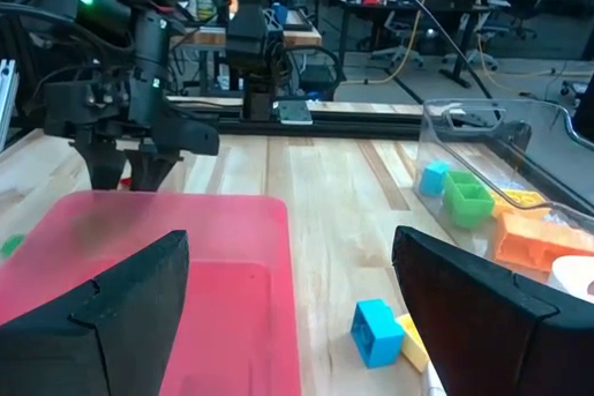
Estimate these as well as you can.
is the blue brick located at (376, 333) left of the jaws No
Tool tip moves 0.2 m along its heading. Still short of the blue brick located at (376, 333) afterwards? No
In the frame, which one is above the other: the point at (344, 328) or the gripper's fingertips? The gripper's fingertips
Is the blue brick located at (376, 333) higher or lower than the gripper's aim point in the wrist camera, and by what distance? 0.121 m down
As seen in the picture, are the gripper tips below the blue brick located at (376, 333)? No
